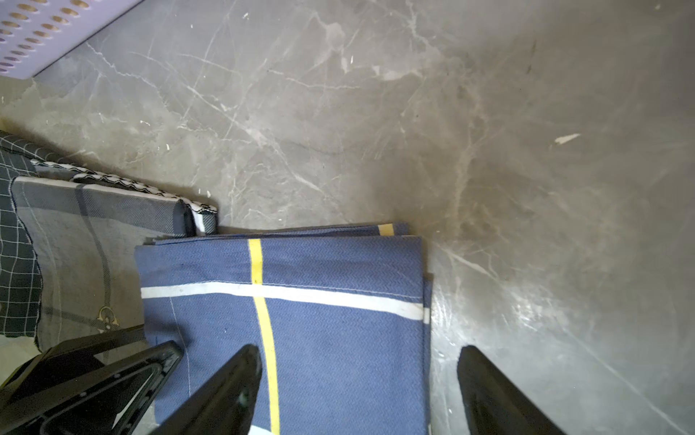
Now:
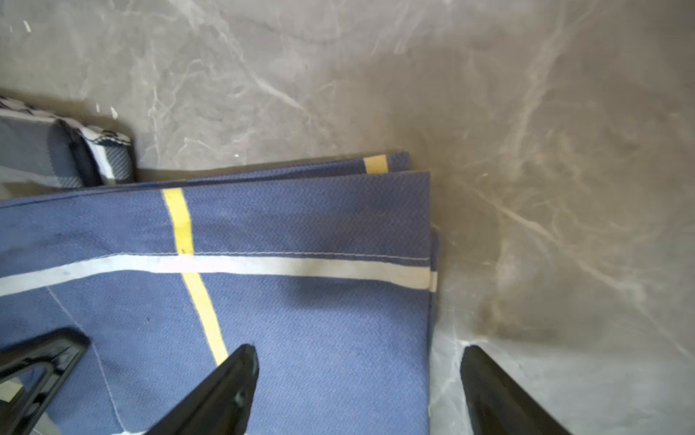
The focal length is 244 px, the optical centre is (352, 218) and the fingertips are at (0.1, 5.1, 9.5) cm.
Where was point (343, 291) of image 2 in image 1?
[362, 318]
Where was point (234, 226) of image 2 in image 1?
[290, 266]
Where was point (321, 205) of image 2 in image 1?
[349, 255]
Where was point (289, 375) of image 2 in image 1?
[319, 386]
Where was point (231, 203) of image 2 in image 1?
[290, 251]
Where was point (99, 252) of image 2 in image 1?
[200, 278]
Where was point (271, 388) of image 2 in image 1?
[304, 397]
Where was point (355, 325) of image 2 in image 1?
[370, 346]
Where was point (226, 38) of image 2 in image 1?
[278, 152]
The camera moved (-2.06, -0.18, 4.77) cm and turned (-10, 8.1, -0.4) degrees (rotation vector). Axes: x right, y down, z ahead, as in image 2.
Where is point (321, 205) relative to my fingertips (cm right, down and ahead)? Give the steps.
Same point in image 1: (349, 255)
Lens distortion: small
With the camera's turn undone = (349, 255) rotated by (10, -8.1, 0.4) degrees = (314, 212)
Disparity in x = 314 - 321 = -7 px, too small to triangulate
Estimated depth: about 9.9 cm
Right of the camera = (x - centre x) * depth / focal length = (321 - 352) * 9.9 / 244 = -1.3 cm
Down from the camera = (y - centre y) * depth / focal length = (205 - 218) * 9.9 / 244 = -0.5 cm
From the fingertips = (right, down, depth) - fingertips = (-1.3, -0.5, 9.9) - (0.1, 5.1, 9.5) = (-1.4, -5.6, 0.4) cm
Between the fingers? no
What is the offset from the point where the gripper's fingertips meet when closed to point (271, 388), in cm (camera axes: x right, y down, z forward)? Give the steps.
Same point in image 1: (304, 397)
Lens distortion: small
With the camera's turn undone = (304, 397) rotated by (10, -8.1, 0.4) degrees = (273, 343)
Disparity in y = 343 - 388 = -45 px
Pixels from centre = 343 - 218 = 125 px
Depth = (focal length * move down - pixels from centre * move ahead) / disparity = (244 * (-0.18) - 125 * 4.77) / (-45) = (-43.92 - 596.25) / (-45) = -640.17 / (-45) = 14.2 cm
Right of the camera: about -4.7 cm
Down from the camera: about 9.2 cm
From the fingertips = (right, down, depth) - fingertips = (-4.7, 9.2, 14.2) - (0.1, 5.1, 9.5) = (-4.8, 4.1, 4.7) cm
Between the fingers? no
